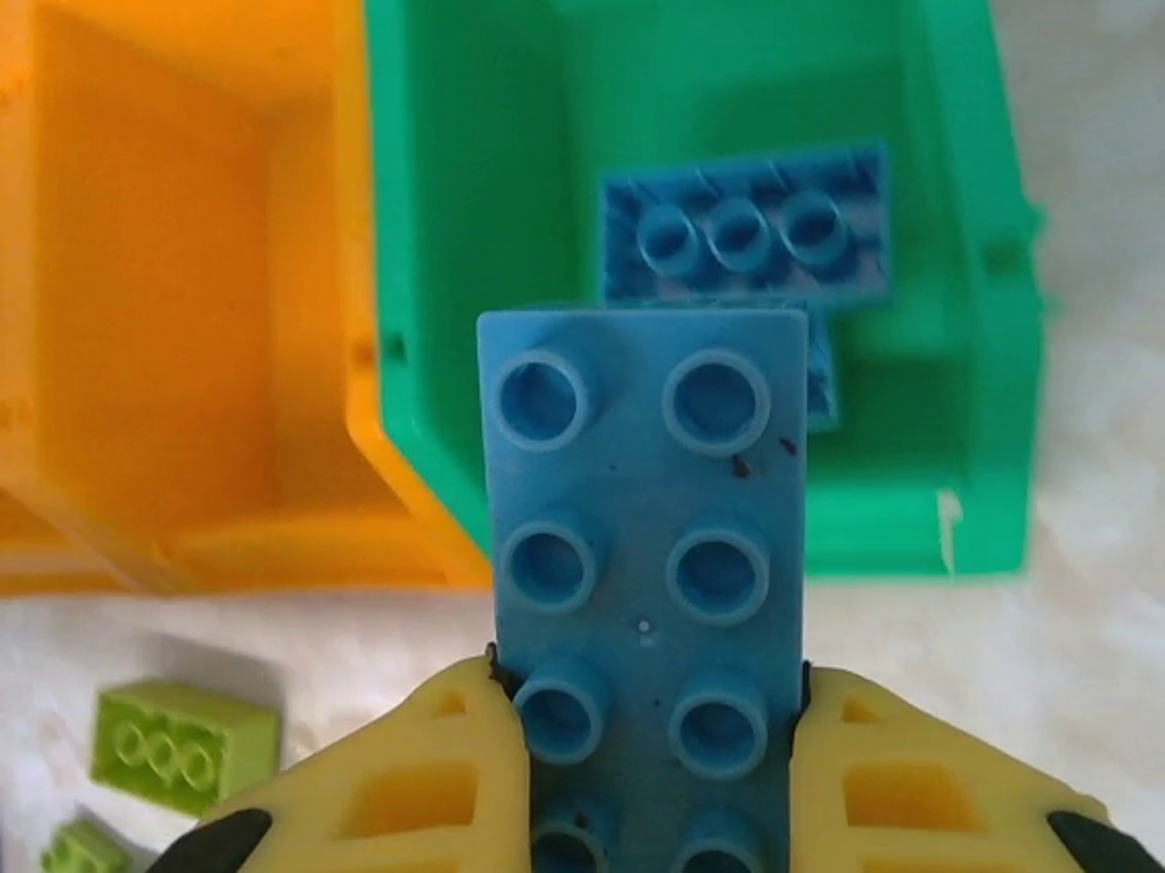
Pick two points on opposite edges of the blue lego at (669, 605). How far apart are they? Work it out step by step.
Real size ~ 3.0 cm
Edges: (497, 605), (801, 605)
Apparent size = 801 - 497 = 304 px
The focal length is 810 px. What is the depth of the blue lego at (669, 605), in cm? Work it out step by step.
Distance from the camera = focal length * real size / apparent size = 810 * 3.0 / 304 = 8.0 cm
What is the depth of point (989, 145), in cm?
12.8
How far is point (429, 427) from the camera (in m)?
0.164
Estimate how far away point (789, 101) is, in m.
0.217
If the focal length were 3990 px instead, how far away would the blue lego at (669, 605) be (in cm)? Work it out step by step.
Distance from the camera = focal length * real size / apparent size = 3990 * 3.0 / 304 = 39.4 cm
